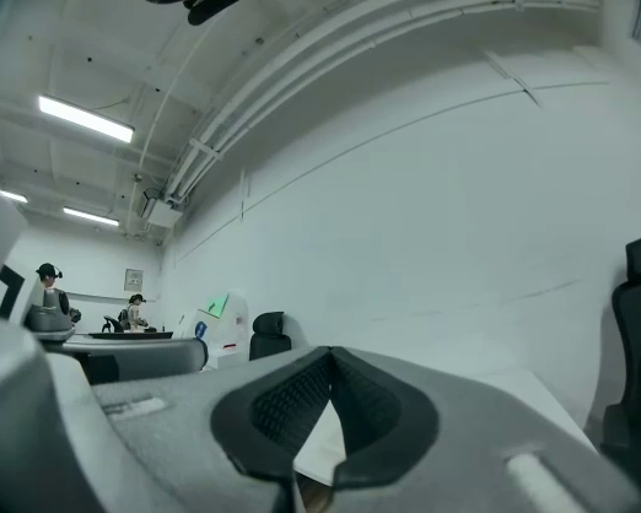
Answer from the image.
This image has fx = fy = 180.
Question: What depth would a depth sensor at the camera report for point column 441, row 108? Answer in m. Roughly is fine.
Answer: Around 0.8 m.

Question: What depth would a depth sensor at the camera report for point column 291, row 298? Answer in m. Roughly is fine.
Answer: Around 1.2 m.

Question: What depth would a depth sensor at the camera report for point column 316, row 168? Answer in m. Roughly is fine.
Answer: Around 1.3 m.

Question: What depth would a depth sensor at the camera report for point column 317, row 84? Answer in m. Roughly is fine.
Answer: Around 1.6 m.

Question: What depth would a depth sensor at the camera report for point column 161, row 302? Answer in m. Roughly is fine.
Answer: Around 3.7 m.

